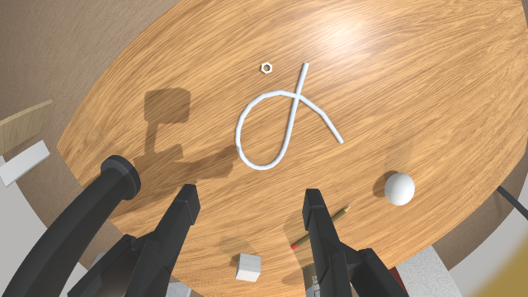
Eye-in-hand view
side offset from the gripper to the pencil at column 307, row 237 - right 8.9cm
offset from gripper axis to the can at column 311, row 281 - right 11.1cm and down 33.6cm
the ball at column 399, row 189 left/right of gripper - right
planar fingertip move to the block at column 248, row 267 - left 2.5cm and down 28.7cm
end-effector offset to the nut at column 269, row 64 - right 1.2cm, up 7.9cm and forward 15.0cm
